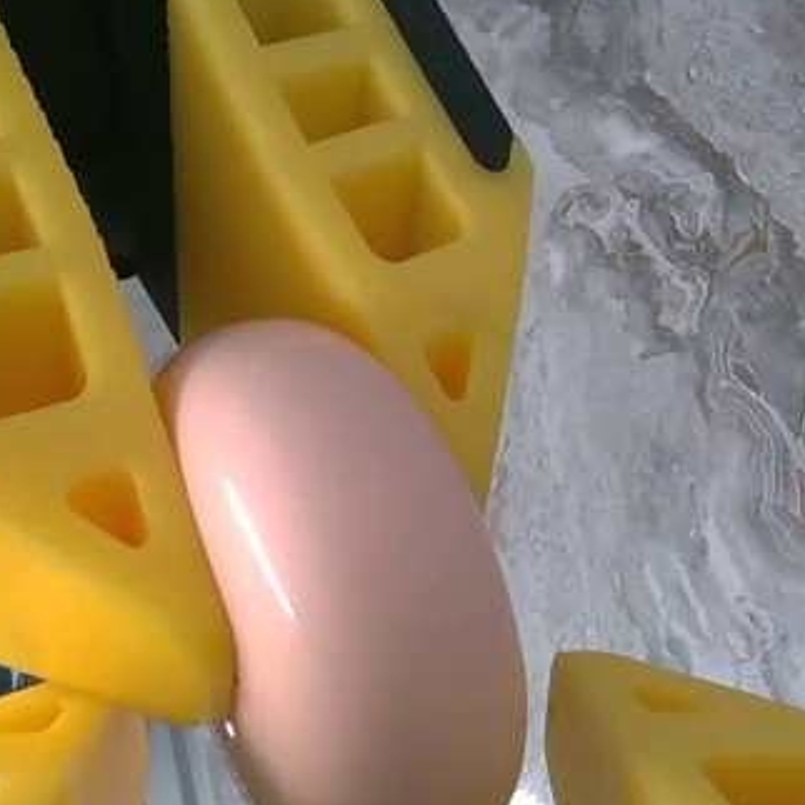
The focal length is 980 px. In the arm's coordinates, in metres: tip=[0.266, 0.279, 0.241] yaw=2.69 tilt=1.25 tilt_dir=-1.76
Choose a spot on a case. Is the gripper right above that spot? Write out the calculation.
Case: pixel (356, 608)
Going straight down, the gripper lands at: (344, 703)
Offset right in the picture ≈ 0.021 m
Offset up in the picture ≈ -0.005 m, ignoring height (the point only appears above the landing spot because of the viewpoint)
Picture right, in the arm's axes = (cos(yaw), sin(yaw)) = (cos(2.69), sin(2.69)) = (-0.900, 0.436)
Picture up, in the arm's axes = (-sin(yaw), cos(yaw)) = (-0.436, -0.900)
Move = offset right × picture right + offset up × picture up = 0.021 × (-0.900, 0.436) + (-0.005) × (-0.436, -0.900) = (-0.017, 0.014) m
Goal = tip + move = (0.266, 0.279) + (-0.017, 0.014) = (0.249, 0.293) m
Distance to move = √((-0.017)² + 0.014²) = 0.022 m
Lined up (within 0.02 m)? 0.022 ≥ 0.02, so no
